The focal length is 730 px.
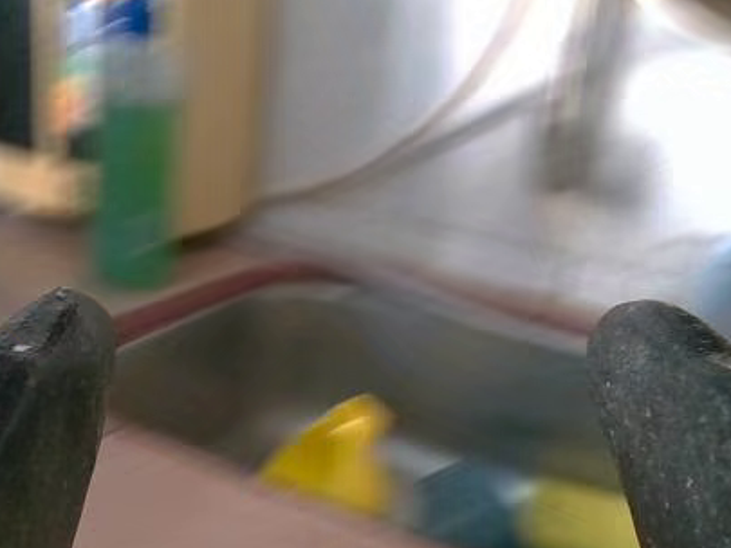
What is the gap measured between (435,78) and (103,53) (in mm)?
293

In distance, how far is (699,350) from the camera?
0.085 meters

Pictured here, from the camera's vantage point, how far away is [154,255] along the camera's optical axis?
0.502 m

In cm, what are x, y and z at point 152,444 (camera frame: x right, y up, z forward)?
(-9.7, -7.7, 32.1)

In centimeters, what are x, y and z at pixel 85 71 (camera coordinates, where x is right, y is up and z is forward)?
(-22.3, 16.2, 56.3)

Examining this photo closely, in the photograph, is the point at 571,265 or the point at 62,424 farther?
the point at 571,265

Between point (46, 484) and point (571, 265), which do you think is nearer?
point (46, 484)

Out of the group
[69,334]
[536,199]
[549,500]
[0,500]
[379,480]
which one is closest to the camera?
[0,500]

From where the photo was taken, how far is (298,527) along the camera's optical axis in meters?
0.279

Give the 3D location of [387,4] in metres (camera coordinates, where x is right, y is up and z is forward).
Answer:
(0.018, 0.237, 0.648)

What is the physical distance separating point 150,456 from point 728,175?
0.480 meters

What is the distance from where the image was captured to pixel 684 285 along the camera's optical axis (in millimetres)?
555

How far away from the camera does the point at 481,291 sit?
63.6 centimetres

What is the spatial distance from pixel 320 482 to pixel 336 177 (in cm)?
33.1

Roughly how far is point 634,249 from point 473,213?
0.134m

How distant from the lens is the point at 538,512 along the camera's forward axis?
551 millimetres

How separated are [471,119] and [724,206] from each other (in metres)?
0.207

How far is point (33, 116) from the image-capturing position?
0.597 meters

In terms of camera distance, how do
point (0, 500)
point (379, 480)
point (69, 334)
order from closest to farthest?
point (0, 500) → point (69, 334) → point (379, 480)

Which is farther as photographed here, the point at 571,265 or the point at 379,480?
the point at 571,265

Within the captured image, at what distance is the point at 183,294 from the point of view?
523 mm

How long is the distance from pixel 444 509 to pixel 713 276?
0.826 ft

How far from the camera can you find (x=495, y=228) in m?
0.651
